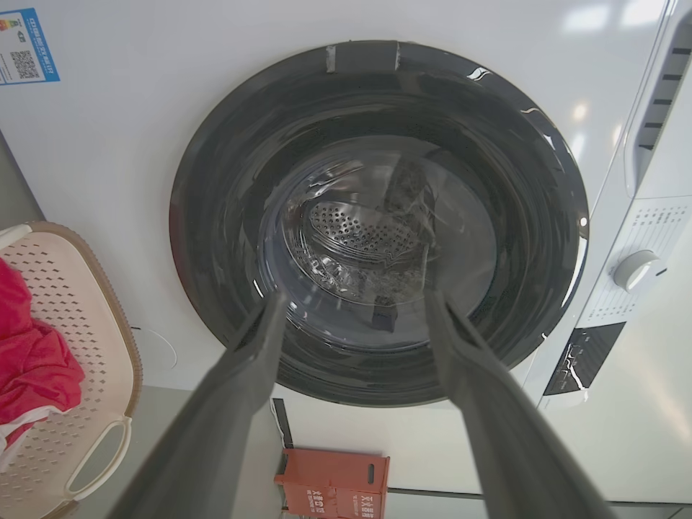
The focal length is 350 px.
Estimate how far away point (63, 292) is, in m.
0.44
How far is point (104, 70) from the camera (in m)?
0.37
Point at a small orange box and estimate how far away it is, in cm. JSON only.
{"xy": [331, 489], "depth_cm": 140.8}
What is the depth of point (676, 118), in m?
0.33
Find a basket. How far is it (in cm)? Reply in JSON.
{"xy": [88, 324], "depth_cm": 47.0}
